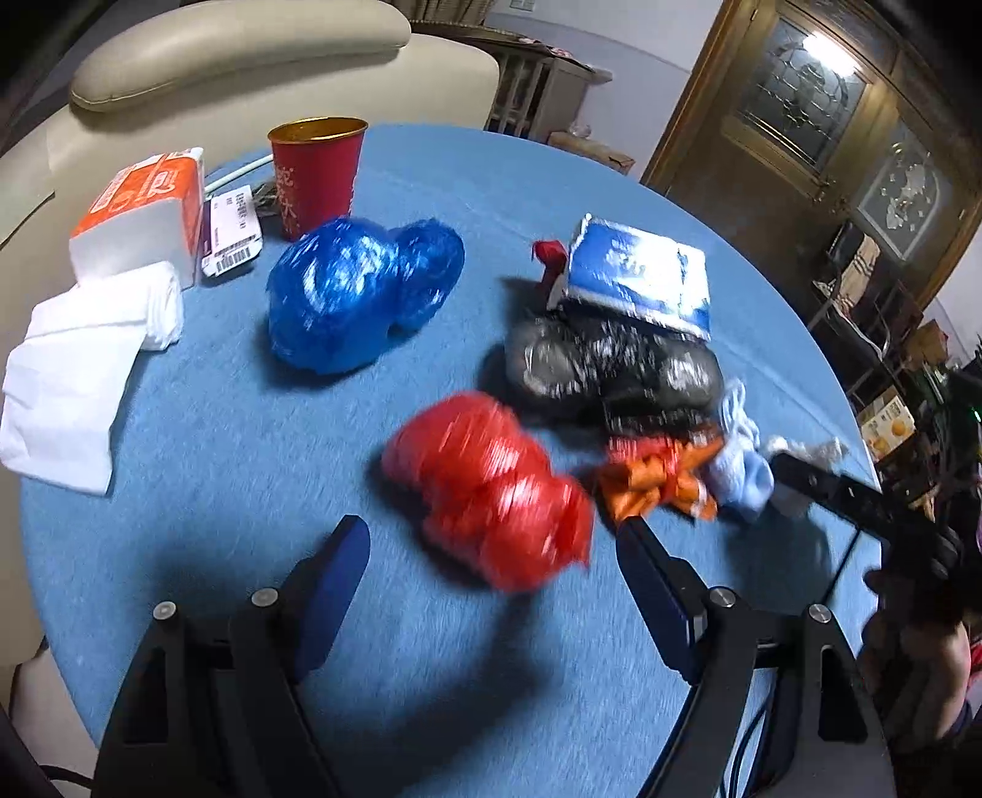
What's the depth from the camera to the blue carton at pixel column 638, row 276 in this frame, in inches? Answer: 7.0 inches.
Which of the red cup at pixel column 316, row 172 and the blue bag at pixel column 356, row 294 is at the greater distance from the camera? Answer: The red cup.
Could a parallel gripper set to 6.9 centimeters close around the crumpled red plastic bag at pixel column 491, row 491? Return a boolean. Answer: True
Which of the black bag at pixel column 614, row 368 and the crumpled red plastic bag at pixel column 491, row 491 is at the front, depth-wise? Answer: The crumpled red plastic bag.
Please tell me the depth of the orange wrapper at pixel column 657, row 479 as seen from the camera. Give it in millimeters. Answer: 150 millimeters.
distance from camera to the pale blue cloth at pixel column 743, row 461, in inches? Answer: 6.0 inches.
